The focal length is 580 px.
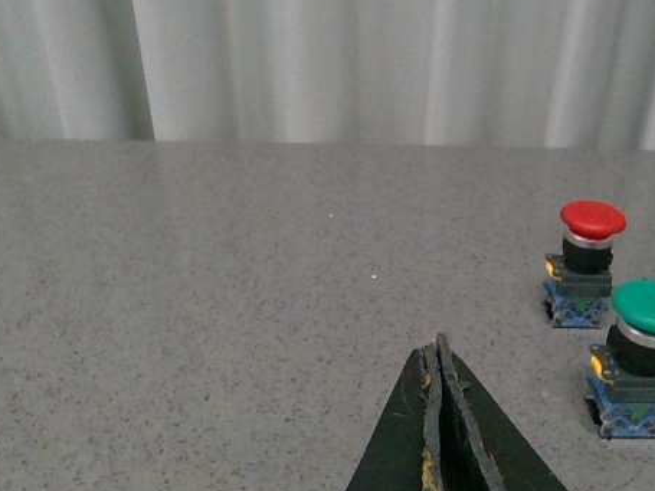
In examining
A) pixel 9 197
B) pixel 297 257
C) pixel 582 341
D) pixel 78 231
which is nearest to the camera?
pixel 582 341

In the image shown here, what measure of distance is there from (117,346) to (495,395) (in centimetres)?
22.4

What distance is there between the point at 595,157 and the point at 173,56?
0.483 metres

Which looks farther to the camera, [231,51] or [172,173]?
[231,51]

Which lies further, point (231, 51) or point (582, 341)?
point (231, 51)

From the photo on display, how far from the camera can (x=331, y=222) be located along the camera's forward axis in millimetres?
495

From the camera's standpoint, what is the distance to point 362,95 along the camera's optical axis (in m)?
0.661

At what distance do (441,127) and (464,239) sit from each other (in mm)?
229

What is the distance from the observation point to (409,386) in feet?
0.279

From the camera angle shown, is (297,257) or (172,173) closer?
(297,257)

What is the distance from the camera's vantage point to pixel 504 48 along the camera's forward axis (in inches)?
24.26

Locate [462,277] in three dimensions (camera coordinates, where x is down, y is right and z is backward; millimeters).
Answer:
(23, 98, -412)

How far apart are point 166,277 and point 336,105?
324mm

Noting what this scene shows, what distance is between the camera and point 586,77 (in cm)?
61.1

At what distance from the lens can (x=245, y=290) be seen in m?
0.407

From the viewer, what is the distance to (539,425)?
0.288m

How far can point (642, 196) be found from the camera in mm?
532

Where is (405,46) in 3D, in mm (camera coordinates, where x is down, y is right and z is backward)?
(-218, 85, -621)

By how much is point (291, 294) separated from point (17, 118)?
51.0 centimetres

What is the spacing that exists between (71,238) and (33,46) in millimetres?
300

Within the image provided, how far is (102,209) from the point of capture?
0.528 m

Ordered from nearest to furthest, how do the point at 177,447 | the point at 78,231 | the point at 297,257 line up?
the point at 177,447, the point at 297,257, the point at 78,231

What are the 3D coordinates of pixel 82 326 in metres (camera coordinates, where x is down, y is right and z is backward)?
(0.051, -0.155, -0.376)
